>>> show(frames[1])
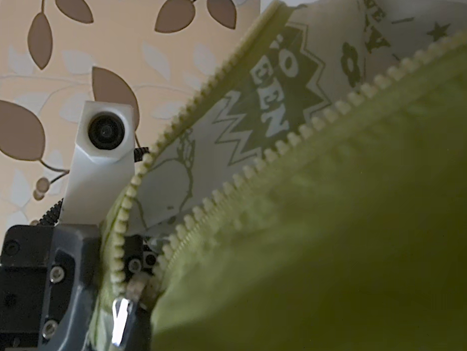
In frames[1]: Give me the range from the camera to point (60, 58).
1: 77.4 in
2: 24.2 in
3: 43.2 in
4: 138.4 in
2
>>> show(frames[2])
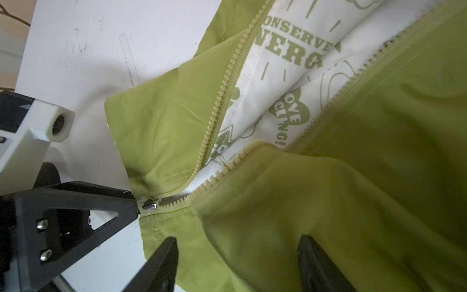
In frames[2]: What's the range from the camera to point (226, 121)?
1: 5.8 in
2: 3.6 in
1
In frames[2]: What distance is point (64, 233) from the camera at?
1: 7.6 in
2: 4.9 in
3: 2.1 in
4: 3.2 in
1
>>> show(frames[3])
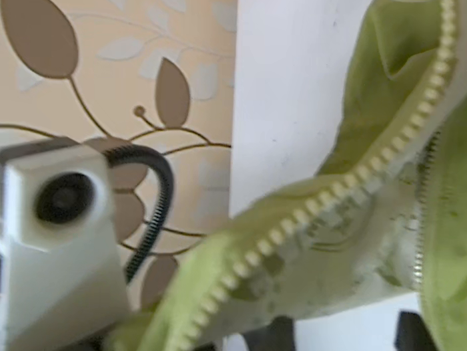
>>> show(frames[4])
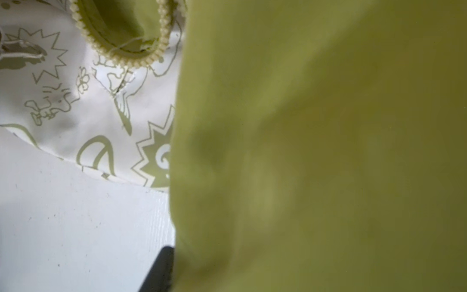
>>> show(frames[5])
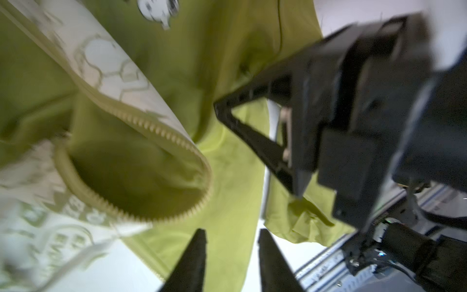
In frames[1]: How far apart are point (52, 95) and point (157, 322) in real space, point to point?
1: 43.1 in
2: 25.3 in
2
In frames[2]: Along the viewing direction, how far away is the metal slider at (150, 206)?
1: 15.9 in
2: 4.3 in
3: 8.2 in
3
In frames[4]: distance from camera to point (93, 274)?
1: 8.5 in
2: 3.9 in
1
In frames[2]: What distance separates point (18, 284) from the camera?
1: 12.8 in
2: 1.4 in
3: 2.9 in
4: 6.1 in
4
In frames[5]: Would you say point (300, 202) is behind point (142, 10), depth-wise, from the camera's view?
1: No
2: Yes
2
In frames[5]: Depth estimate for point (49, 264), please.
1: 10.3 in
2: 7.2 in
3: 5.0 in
3
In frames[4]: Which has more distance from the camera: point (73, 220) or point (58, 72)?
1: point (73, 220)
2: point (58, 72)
1
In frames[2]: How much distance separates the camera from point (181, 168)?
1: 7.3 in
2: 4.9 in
1
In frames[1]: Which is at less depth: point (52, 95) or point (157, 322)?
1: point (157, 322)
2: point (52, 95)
1
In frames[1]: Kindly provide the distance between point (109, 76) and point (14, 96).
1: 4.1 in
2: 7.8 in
2
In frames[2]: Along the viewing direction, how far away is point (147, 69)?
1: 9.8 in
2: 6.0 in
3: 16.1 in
1
